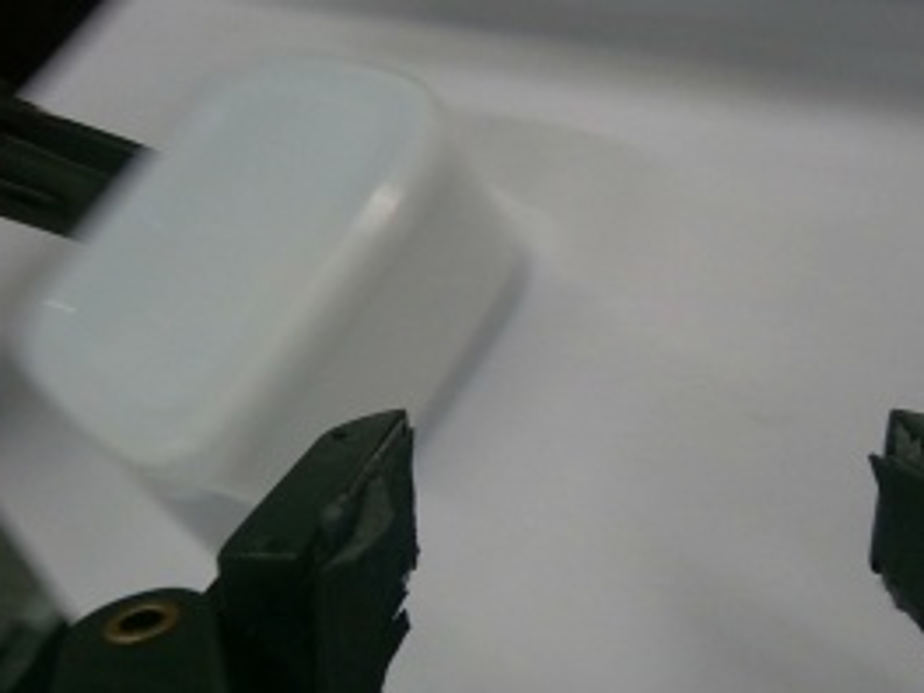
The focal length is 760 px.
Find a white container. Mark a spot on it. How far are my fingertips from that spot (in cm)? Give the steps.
Where the fingertips would meet: pixel (640, 463), depth ~ 11.2 cm
White container: pixel (267, 302), depth ~ 19.3 cm
Ahead = object depth - fingertip depth = 19.3 - 11.2 = 8.1 cm
Right of the fingertips ~ -8.8 cm
Down from the fingertips ~ -3.6 cm
Straight-line distance = sqrt(ahead**2 + right**2 + down**2) = sqrt(8.1**2 + (-8.8)**2 + (-3.6)**2) = 12.5 cm
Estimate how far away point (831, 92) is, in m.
0.22
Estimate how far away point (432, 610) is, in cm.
20.0
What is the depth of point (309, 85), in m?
0.22
